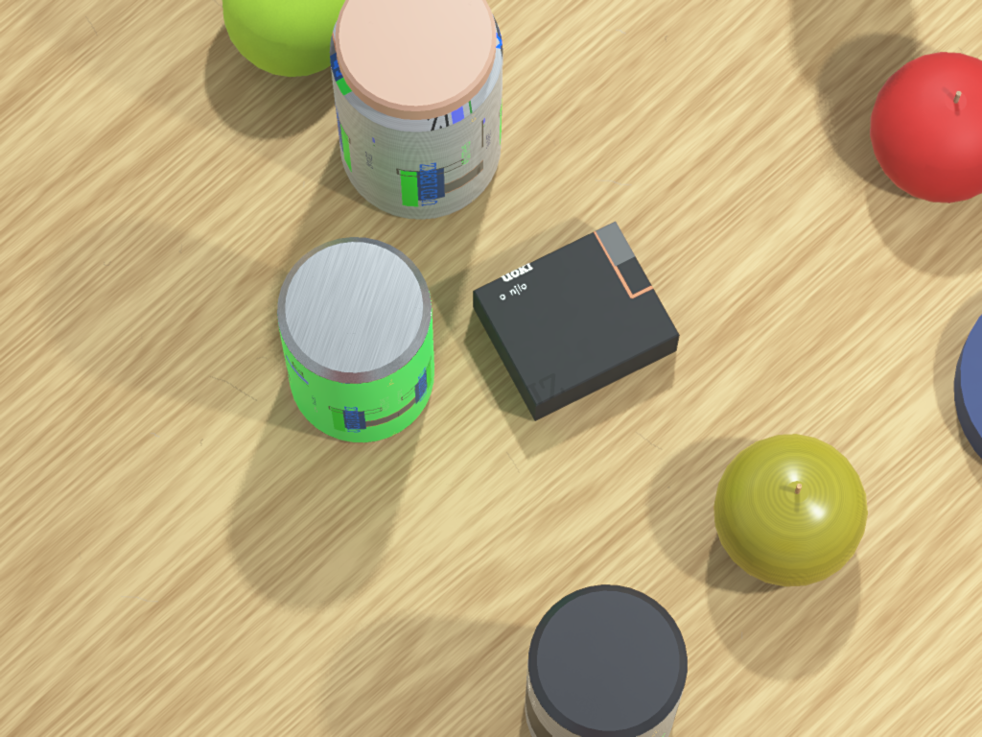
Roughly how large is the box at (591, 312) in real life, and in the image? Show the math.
Physical span ≈ 8.5 cm
Endpoints: (501, 357), (650, 283)
Apparent span = √((650 - 501)² + (357 - 283)²) = 166 px
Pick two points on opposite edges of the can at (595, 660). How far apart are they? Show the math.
Physical span ≈ 7.4 cm
Endpoints: (527, 660), (687, 660)
Apparent span = 687 - 527 = 160 px
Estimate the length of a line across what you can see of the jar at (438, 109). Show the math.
Physical span ≈ 8.1 cm
Endpoints: (336, 109), (501, 109)
Apparent span = 501 - 336 = 165 px
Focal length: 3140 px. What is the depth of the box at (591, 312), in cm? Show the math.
Distance from the camera = focal length × physical span / apparent span = 3140 × 8.5 / 166 = 160.8 cm
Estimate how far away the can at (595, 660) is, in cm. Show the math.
Distance from the camera = focal length × physical span / apparent span = 3140 × 7.4 / 160 = 145.2 cm
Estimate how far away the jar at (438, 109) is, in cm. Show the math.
Distance from the camera = focal length × physical span / apparent span = 3140 × 8.1 / 165 = 154.1 cm
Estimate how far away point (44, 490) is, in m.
1.588
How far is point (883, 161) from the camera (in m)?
1.602
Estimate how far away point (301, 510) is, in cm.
158.5
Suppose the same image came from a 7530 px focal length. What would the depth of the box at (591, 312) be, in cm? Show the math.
Distance from the camera = focal length × physical span / apparent span = 7530 × 8.5 / 166 = 385.6 cm
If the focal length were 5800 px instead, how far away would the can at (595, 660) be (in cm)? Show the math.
Distance from the camera = focal length × physical span / apparent span = 5800 × 7.4 / 160 = 268.2 cm
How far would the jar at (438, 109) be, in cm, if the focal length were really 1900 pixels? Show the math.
Distance from the camera = focal length × physical span / apparent span = 1900 × 8.1 / 165 = 93.3 cm
